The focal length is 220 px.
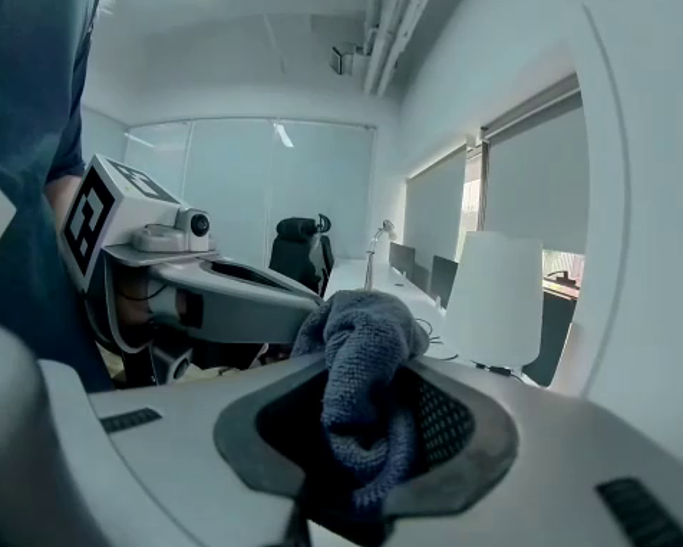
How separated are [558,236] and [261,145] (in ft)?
9.711

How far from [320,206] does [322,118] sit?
1.112 meters

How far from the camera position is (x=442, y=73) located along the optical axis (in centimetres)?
109.9

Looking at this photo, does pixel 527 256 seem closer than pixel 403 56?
Yes

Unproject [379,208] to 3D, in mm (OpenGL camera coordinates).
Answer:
(459, 797, -2557)

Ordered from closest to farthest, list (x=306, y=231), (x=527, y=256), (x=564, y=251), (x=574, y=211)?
(x=527, y=256) → (x=574, y=211) → (x=564, y=251) → (x=306, y=231)

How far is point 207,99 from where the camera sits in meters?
2.214

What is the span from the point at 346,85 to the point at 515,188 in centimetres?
257.1

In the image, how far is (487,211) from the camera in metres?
1.016

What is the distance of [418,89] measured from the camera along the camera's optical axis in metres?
1.629

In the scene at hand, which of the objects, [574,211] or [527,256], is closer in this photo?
[527,256]

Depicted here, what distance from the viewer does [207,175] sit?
2.471 meters

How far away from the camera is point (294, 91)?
2.209 meters

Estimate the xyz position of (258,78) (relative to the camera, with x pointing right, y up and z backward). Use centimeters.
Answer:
(-118.4, 248.3, -215.0)

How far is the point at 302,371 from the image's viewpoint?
91 mm

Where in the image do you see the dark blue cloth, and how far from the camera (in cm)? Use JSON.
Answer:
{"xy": [366, 353], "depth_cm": 8.1}

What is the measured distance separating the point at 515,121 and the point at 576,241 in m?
0.661

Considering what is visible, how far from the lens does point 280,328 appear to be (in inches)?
4.79
